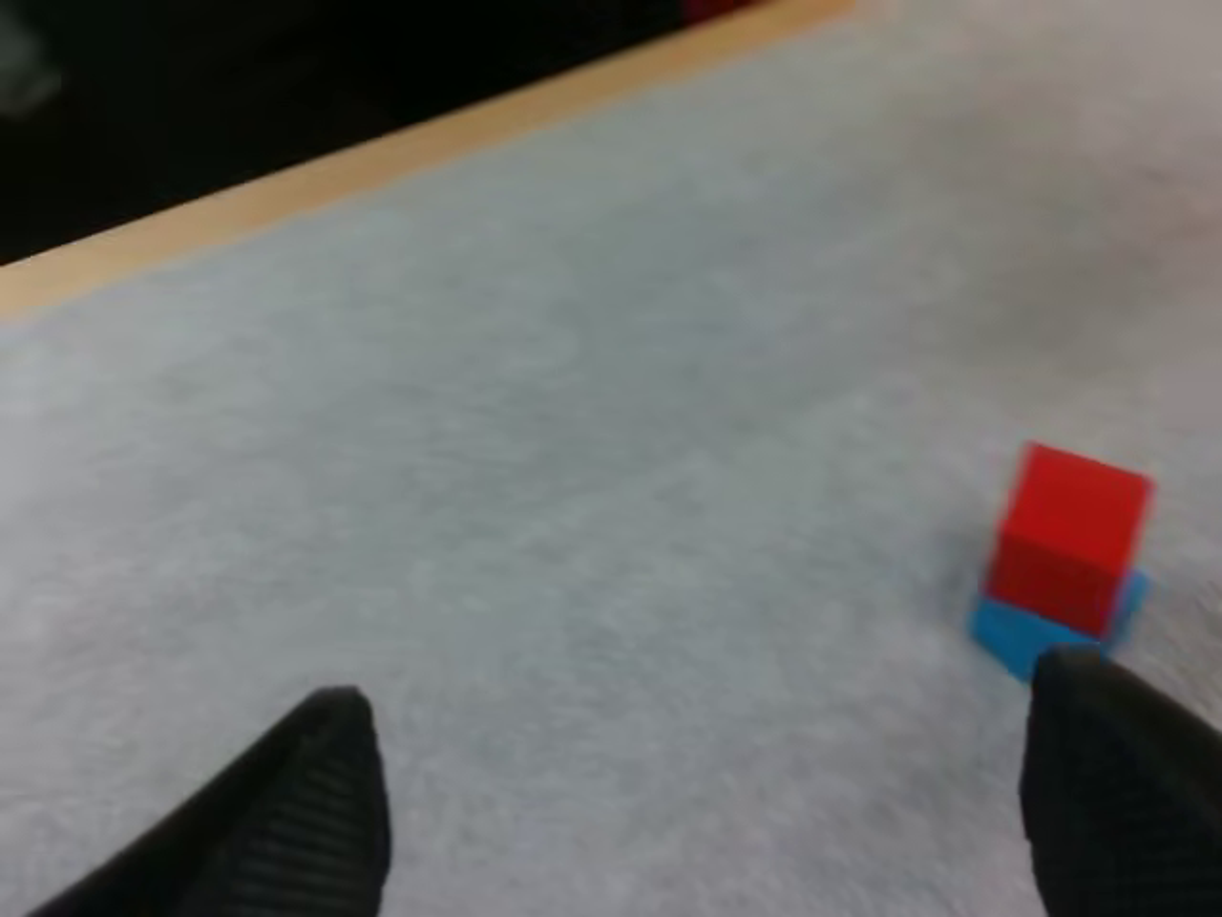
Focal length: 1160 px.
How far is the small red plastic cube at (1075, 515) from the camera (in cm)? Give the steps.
Real size ≈ 4.8 cm
Endpoints: (1042, 615), (1094, 461)
Size in pixels = √((1094 − 1042)² + (615 − 461)²) = 163 px
Depth = focal length × real size ÷ size in pixels = 1160 × 4.8 ÷ 163 = 34.2 cm
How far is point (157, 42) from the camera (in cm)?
60.1
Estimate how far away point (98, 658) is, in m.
0.423
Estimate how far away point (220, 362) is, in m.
0.499
